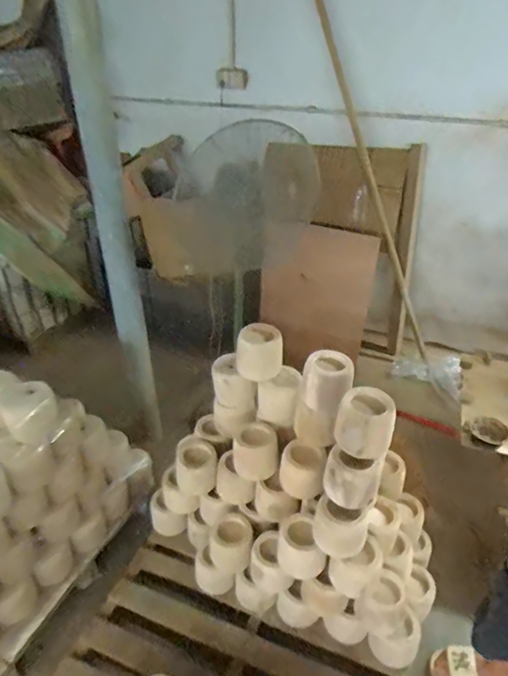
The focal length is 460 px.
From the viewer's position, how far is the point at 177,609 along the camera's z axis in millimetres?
1363

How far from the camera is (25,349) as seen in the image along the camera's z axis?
8.529 feet

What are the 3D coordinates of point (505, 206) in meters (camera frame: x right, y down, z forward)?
(1.213, -0.634, 2.227)

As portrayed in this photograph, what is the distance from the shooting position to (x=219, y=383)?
1.411 m

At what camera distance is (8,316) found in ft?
8.320

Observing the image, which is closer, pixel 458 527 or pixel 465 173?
pixel 458 527

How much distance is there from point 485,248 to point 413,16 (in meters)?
1.118

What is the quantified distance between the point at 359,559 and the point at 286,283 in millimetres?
1450

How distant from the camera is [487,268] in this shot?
241.9cm

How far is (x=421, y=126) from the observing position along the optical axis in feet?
6.944

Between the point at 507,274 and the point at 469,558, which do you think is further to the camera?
the point at 507,274

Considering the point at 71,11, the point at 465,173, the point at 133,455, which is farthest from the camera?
the point at 465,173

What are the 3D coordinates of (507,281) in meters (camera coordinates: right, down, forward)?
(1.309, -0.292, 2.378)

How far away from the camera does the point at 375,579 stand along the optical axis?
1.178 meters

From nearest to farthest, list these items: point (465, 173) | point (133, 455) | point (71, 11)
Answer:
1. point (71, 11)
2. point (133, 455)
3. point (465, 173)

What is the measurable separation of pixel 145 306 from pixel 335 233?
1.097 metres

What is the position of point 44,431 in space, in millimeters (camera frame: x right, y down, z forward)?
(-569, 256, 1249)

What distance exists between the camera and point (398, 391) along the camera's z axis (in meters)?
2.433

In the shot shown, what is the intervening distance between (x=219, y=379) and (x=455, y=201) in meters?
1.679

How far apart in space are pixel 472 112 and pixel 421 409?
141.3cm

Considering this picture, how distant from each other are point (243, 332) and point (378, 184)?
130.3cm

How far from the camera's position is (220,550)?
1.374 meters
